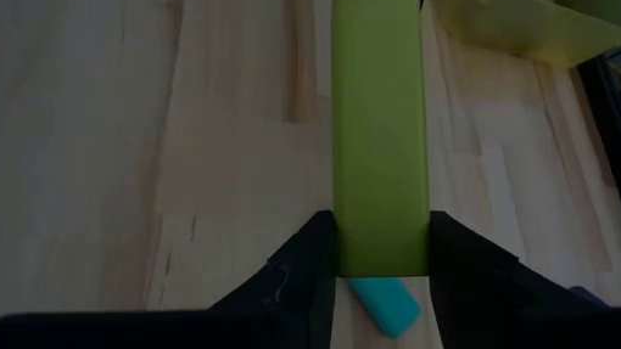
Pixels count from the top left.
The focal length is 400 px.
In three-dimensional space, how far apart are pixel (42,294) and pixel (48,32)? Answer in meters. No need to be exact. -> 0.15 meters.
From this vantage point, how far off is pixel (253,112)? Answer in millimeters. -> 255 millimeters.
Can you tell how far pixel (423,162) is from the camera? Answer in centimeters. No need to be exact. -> 9 centimeters.
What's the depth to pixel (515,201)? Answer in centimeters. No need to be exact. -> 30 centimeters.
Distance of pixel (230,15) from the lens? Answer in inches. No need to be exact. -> 11 inches.
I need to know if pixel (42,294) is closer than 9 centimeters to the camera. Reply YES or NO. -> NO.
